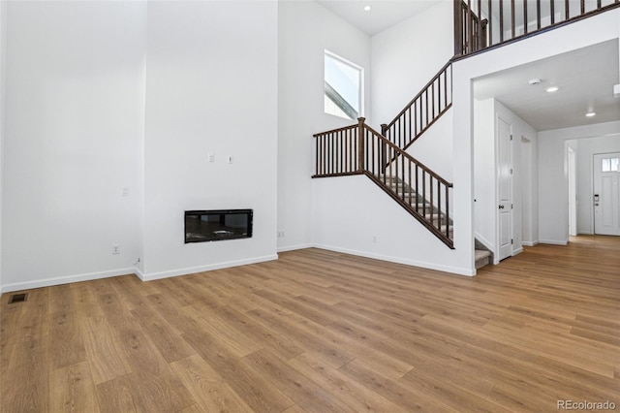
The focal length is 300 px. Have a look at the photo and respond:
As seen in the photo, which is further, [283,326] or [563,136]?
[563,136]

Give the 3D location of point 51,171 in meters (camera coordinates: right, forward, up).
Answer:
(-2.98, 3.46, 0.41)

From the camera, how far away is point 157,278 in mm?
3770

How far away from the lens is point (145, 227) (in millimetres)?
3734

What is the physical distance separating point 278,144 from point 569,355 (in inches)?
193

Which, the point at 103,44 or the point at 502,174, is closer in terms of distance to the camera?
the point at 103,44

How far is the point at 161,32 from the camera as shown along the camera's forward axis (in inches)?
150

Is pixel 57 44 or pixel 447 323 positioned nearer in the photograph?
pixel 447 323

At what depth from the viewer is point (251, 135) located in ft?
15.4

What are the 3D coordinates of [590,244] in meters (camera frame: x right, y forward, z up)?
(6.15, 6.57, -0.84)

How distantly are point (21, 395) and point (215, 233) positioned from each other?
9.32ft

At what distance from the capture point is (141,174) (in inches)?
150

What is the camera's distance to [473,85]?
3.92 metres

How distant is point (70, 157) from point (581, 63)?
5917 mm

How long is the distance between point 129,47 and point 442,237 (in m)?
4.92

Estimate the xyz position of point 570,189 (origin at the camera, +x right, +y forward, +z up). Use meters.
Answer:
(7.14, 8.23, 0.47)

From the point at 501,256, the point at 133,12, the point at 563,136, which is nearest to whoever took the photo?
the point at 133,12

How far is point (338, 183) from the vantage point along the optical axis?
5.63 metres

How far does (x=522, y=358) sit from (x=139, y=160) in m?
4.44

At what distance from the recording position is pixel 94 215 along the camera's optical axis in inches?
148

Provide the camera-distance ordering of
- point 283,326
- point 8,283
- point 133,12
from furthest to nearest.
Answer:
point 133,12
point 8,283
point 283,326

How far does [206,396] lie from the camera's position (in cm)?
151

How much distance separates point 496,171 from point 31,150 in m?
6.16
